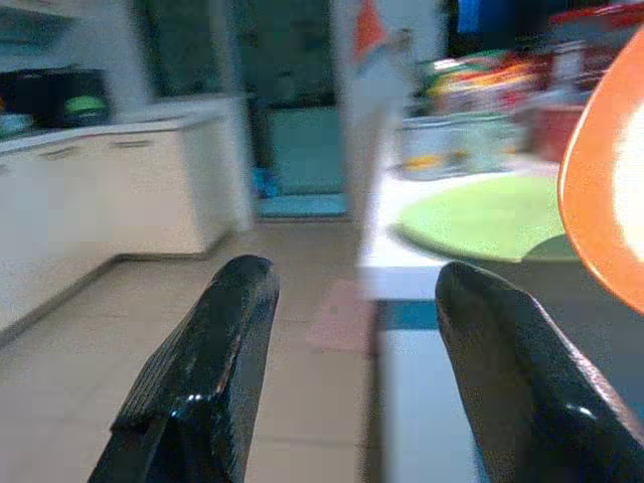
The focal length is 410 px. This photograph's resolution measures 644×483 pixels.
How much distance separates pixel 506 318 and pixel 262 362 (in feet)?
0.16

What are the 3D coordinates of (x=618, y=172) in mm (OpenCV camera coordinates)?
(156, -37, 214)

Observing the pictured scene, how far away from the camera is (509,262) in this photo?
313 millimetres

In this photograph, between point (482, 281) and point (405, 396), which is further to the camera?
point (405, 396)

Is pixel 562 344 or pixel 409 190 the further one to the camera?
pixel 409 190

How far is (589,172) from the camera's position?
0.707 ft

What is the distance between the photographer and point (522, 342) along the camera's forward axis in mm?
65

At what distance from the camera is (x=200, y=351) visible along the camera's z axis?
6.3 cm

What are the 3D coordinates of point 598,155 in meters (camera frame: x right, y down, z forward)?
(0.147, -0.047, 0.217)

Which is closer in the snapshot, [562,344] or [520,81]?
[562,344]

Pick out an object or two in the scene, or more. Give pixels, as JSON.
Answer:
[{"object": "green plate", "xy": [483, 216]}]

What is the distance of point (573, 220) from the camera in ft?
0.68

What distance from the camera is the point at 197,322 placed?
6.9cm

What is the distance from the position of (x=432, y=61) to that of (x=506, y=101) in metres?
0.18

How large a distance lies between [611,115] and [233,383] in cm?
24.8

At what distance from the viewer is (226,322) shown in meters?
0.07

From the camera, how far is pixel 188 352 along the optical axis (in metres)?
0.06
